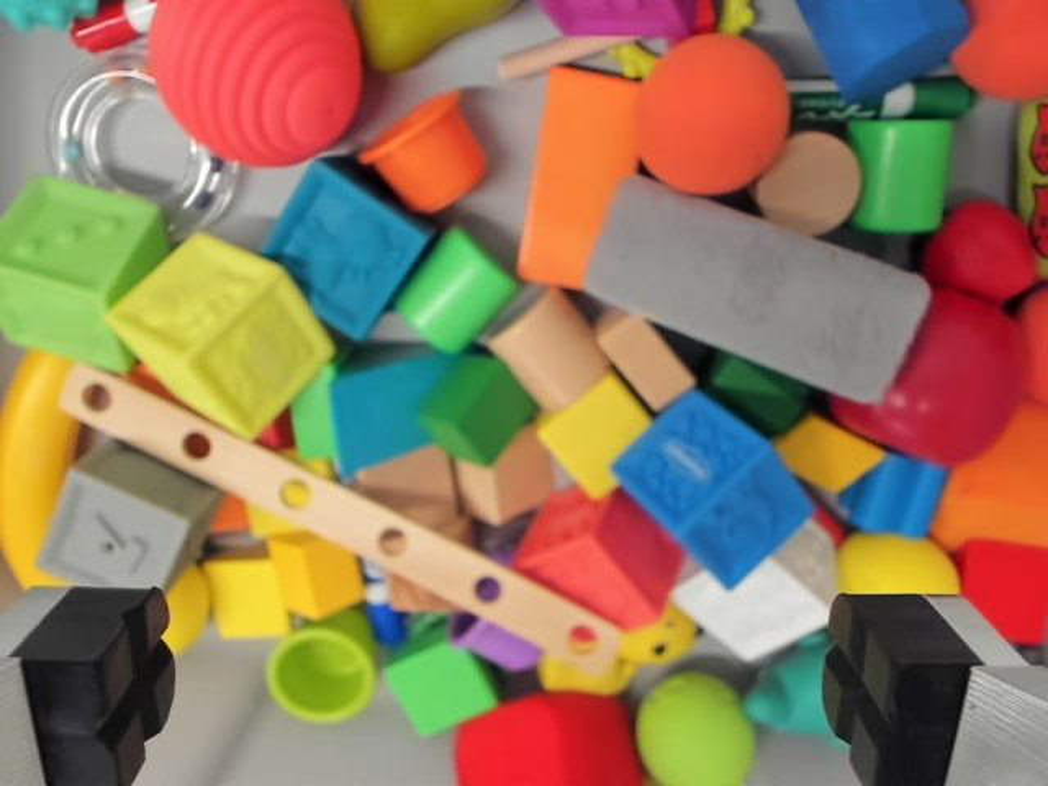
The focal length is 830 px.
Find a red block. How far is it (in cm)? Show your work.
Location: (544, 737)
Edge pixels: (456, 739), (632, 739)
Apparent size = 632 - 456 = 176 px
True size ~ 9.3 cm
Distance = focal length * true size / apparent size = 830 * 9.3 / 176 = 43.9 cm
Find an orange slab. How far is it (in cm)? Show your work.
Location: (587, 138)
Edge pixels: (565, 285), (601, 73)
Apparent size = sqrt((601 - 565)**2 + (285 - 73)**2) = 215 px
True size ~ 9.1 cm
Distance = focal length * true size / apparent size = 830 * 9.1 / 215 = 35.1 cm
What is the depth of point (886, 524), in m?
0.397
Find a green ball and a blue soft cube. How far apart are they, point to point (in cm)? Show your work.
Green ball: at (696, 740), depth ~ 42.2 cm
Blue soft cube: at (700, 470), depth ~ 34.2 cm
Offset across the image ~ 14.4 cm
Depth offset = 42.2 - 34.2 = 8.0 cm
Straight-line distance = sqrt(offset across the image**2 + depth offset**2) = sqrt(14.4**2 + 8.0**2) = 16.5 cm
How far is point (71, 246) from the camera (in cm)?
34.1
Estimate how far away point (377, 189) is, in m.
0.357
